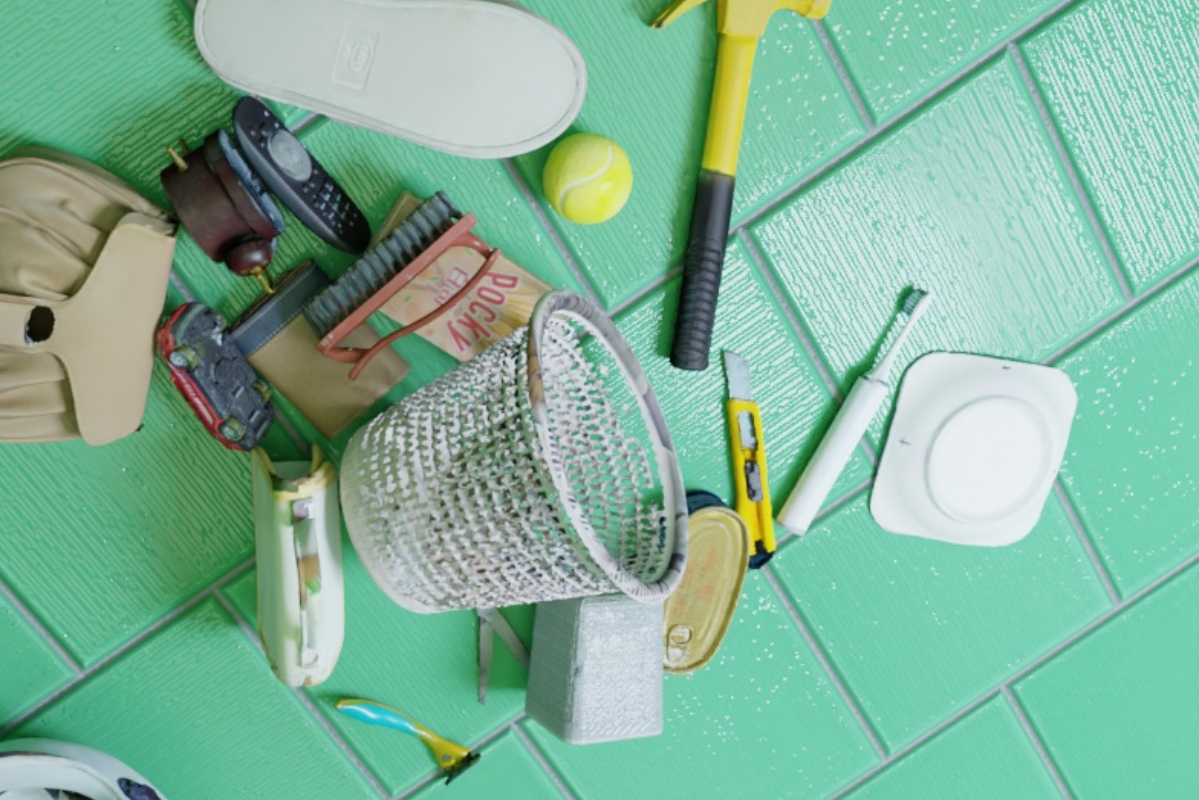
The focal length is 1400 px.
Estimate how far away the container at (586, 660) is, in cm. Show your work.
Opposite edges: (595, 595), (595, 743)
Actual span parallel to the image plane ≈ 11.8 cm
Span in the image = 743 - 595 = 148 px
Depth = focal length · actual span / span in the image = 1400 · 11.8 / 148 = 111.6 cm
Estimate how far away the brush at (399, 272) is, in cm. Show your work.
Opposite edges: (317, 347), (474, 234)
Actual span parallel to the image plane ≈ 13.8 cm
Span in the image = √((474 - 317)² + (347 - 234)²) = 193 px
Depth = focal length · actual span / span in the image = 1400 · 13.8 / 193 = 100.1 cm
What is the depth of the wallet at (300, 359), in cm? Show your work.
Opposite edges: (265, 294), (370, 410)
Actual span parallel to the image plane ≈ 11.6 cm
Span in the image = √((370 - 265)² + (410 - 294)²) = 156 px
Depth = focal length · actual span / span in the image = 1400 · 11.6 / 156 = 104.1 cm
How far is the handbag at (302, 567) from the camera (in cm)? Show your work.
Opposite edges: (295, 461), (304, 688)
Actual span parallel to the image plane ≈ 16.5 cm
Span in the image = √((304 - 295)² + (688 - 461)²) = 227 px
Depth = focal length · actual span / span in the image = 1400 · 16.5 / 227 = 101.8 cm
